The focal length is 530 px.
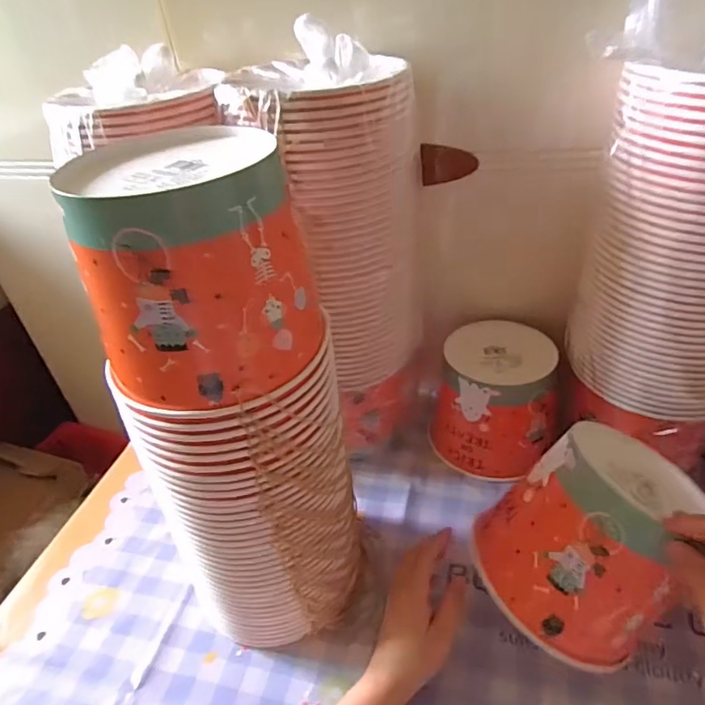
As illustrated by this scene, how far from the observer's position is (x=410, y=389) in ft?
2.216

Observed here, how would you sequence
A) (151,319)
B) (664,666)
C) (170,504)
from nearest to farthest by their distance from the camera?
(151,319)
(170,504)
(664,666)

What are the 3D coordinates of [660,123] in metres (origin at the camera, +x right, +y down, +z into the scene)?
(0.229, -0.171, 0.394)

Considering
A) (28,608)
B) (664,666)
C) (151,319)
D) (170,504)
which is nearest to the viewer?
(151,319)

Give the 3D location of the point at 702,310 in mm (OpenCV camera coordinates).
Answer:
(293, -36, 443)

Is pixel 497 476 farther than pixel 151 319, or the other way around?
pixel 497 476

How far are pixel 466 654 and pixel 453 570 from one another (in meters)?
0.090

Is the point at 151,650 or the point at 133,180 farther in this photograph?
the point at 151,650

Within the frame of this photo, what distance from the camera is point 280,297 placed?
32.1cm

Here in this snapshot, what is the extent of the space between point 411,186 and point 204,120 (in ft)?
0.669

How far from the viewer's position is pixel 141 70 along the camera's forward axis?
1.581 feet

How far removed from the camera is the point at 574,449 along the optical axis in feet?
1.381

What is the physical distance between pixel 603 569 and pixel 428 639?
15.1 cm

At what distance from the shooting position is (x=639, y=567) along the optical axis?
38.1cm

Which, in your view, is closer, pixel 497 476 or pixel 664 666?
pixel 664 666

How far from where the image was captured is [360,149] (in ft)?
1.449

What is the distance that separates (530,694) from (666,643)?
132 mm

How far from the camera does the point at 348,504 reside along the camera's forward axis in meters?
0.473

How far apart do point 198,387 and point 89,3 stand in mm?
1767

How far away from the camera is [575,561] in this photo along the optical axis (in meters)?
0.399

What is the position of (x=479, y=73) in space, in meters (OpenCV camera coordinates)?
(0.157, -0.346, 0.655)

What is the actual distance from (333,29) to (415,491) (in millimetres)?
550

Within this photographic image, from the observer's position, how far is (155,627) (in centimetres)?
51.5
